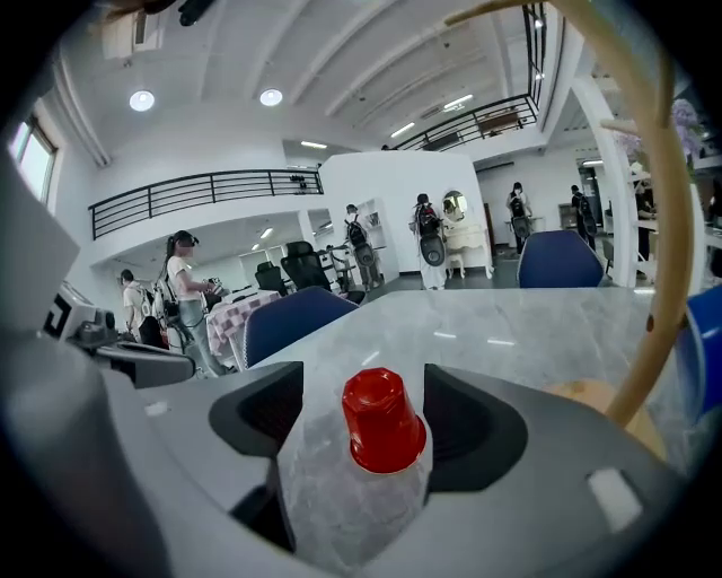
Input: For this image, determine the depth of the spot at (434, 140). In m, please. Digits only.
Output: 3.614
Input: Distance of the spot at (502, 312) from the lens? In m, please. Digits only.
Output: 0.279
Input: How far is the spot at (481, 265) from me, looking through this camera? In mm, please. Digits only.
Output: 2489
